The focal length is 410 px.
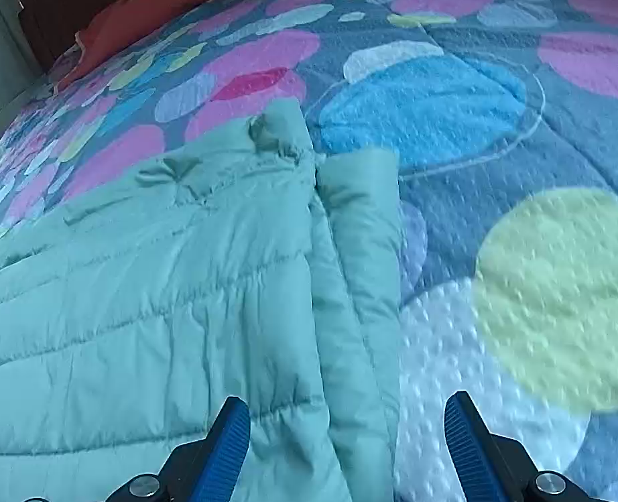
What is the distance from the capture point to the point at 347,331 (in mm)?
143

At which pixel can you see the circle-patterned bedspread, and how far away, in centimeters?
(610, 135), 17.9 centimeters

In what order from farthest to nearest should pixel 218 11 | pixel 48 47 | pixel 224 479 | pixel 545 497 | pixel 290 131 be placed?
pixel 48 47
pixel 218 11
pixel 290 131
pixel 224 479
pixel 545 497

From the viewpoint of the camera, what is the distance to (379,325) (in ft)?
0.497

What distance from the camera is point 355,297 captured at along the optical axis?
0.158m

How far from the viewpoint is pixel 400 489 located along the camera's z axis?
0.399ft

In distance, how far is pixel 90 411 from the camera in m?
0.146

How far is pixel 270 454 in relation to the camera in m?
0.125

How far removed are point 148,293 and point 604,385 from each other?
190mm

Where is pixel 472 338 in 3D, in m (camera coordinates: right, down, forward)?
(0.062, 0.033, 0.145)

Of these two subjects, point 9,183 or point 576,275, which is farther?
point 9,183

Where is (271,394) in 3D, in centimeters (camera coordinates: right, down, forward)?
(-1.3, 4.7, 13.0)

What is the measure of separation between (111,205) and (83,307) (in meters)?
0.129

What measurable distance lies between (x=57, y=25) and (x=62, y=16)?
0.152 feet

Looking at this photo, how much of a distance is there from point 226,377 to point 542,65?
29.1 centimetres

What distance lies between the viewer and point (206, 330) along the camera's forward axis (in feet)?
0.498

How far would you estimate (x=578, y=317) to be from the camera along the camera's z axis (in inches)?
5.17
